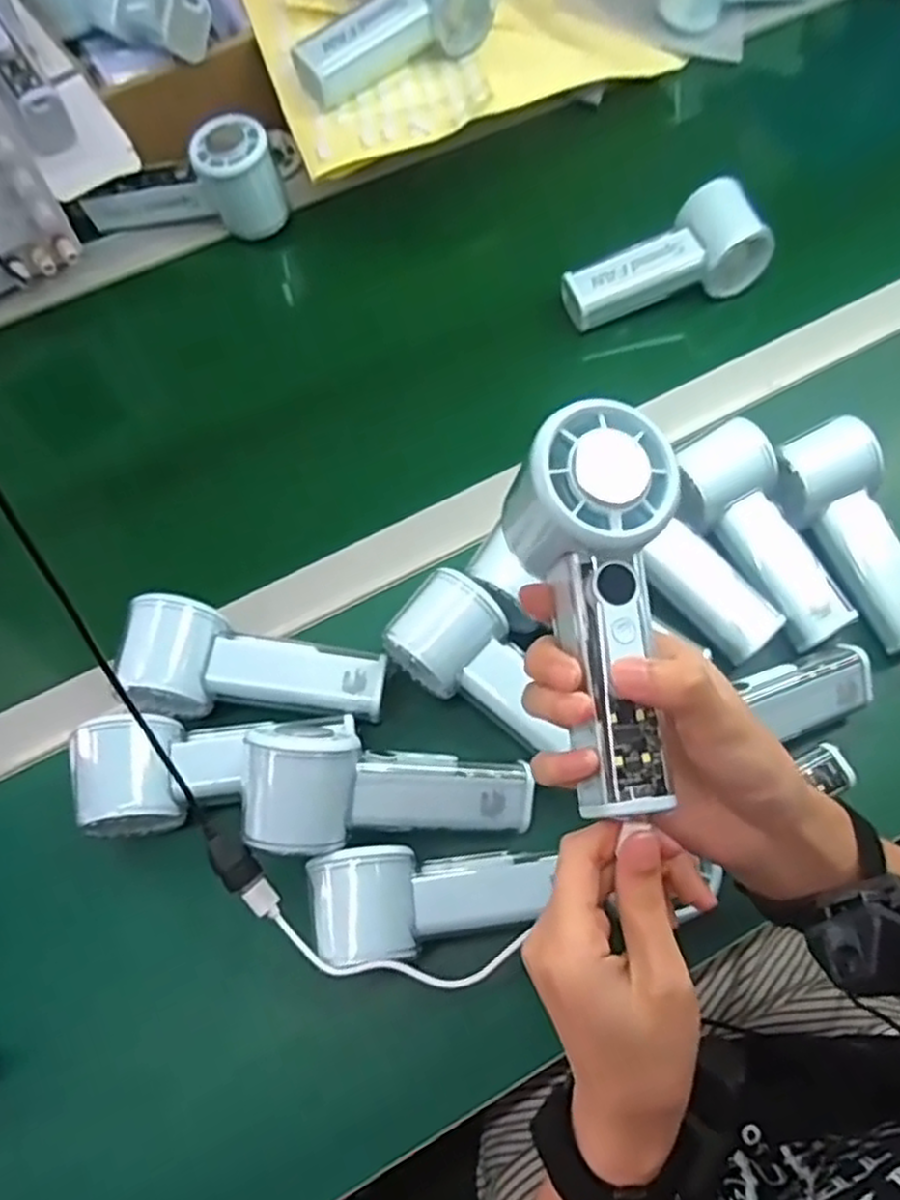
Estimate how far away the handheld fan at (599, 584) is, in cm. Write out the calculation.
Endpoints: (593, 399), (585, 820)
Physical span ~ 16.0 cm
Apparent span = sqrt((593 - 585)**2 + (820 - 399)**2) = 421 px
Focal length ~ 760 px
Distance from the camera = focal length * physical span / apparent span = 760 * 16.0 / 421 = 28.9 cm
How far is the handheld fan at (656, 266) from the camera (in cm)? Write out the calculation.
Endpoints: (578, 331), (758, 213)
Physical span ~ 15.9 cm
Apparent span = sqrt((758 - 578)**2 + (331 - 213)**2) = 215 px
Distance from the camera = focal length * physical span / apparent span = 760 * 15.9 / 215 = 56.2 cm
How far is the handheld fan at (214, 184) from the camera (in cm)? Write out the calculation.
Endpoints: (102, 235), (267, 131)
Physical span ~ 14.9 cm
Apparent span = sqrt((267 - 102)**2 + (235 - 131)**2) = 195 px
Distance from the camera = focal length * physical span / apparent span = 760 * 14.9 / 195 = 58.1 cm
